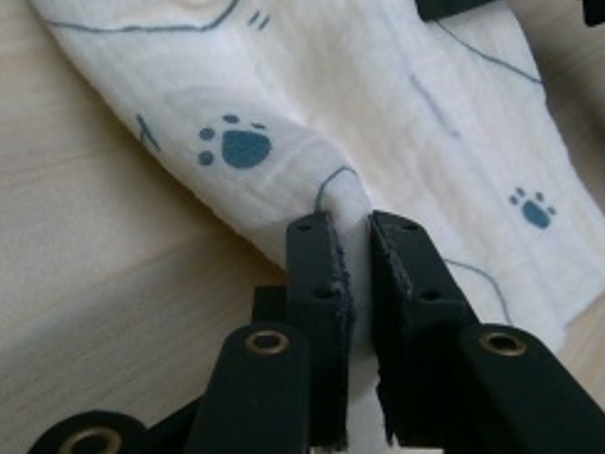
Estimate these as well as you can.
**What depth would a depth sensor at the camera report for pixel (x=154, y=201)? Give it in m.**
0.13

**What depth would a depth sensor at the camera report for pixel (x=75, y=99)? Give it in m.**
0.12

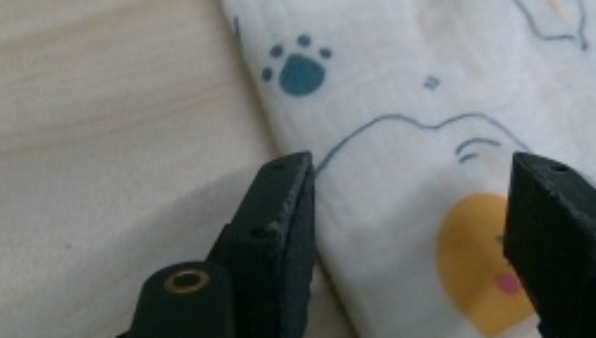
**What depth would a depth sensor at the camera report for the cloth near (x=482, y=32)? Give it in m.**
0.13

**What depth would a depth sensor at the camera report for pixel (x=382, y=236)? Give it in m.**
0.11

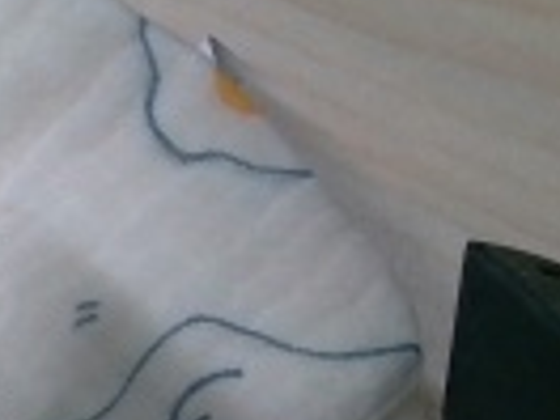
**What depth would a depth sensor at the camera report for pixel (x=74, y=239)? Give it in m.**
0.12

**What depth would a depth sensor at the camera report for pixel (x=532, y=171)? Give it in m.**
0.14

